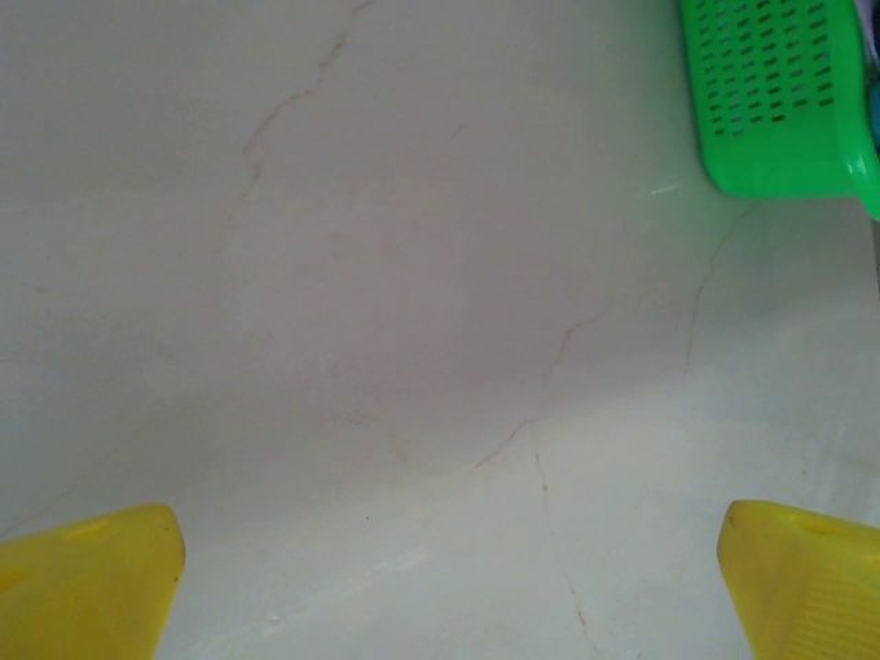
Prompt: I need to point straight at the green basket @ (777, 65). How much left/right, how much up/down? Answer in a sentence.
Response: The horizontal and vertical correction to target the green basket is 0.169 m right and 0.075 m up.

Prompt: Looking down the gripper's axis, how far ahead of the tips is the green basket? Answer in a sentence.
Response: In the gripper's forward direction, the gap from the tips to the green basket measures 0.238 m.

